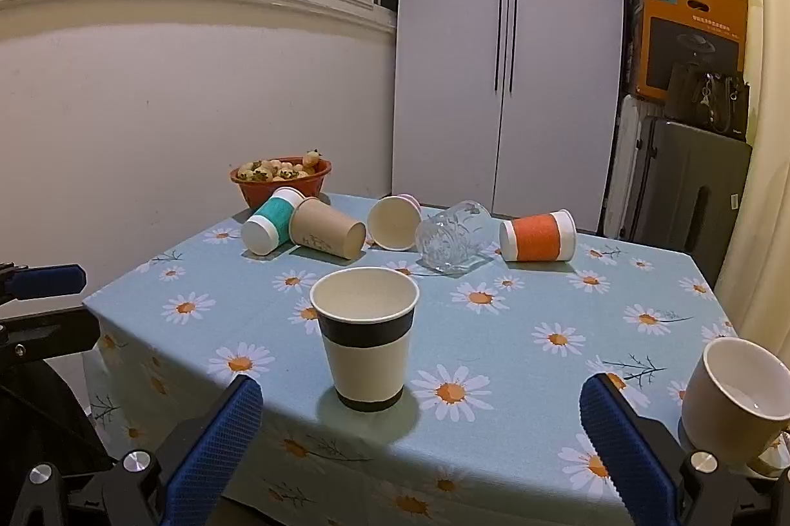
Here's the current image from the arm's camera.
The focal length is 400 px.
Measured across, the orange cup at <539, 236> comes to 6.0 centimetres.
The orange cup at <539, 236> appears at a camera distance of 49.5 centimetres.
